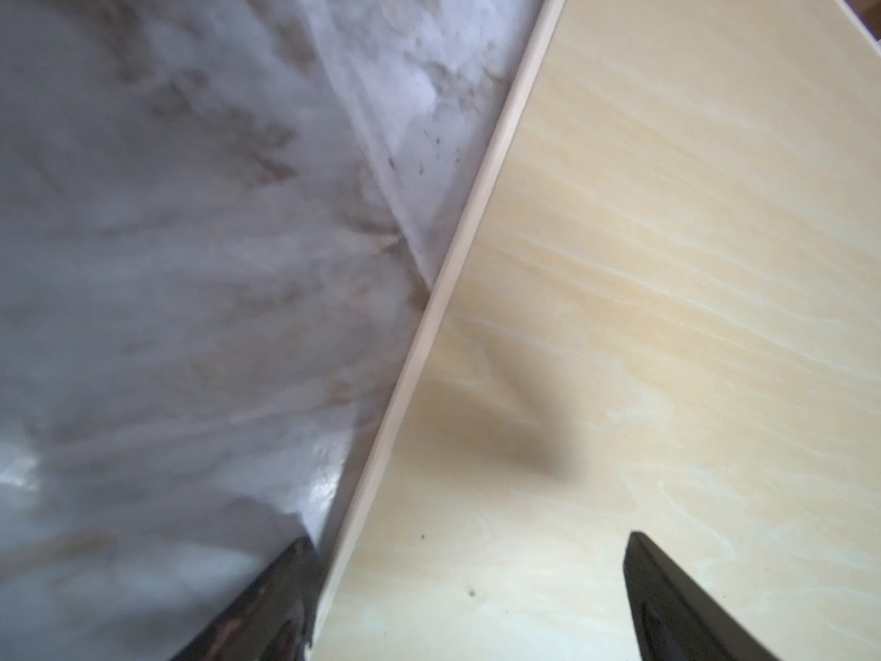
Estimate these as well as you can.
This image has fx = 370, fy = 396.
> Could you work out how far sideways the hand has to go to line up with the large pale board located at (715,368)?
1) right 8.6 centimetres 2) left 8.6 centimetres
1
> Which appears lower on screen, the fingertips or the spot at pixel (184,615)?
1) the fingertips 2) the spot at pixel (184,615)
2
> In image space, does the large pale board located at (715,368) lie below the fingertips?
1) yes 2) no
2
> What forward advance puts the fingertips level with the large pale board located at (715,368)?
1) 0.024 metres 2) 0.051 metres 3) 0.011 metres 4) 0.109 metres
2
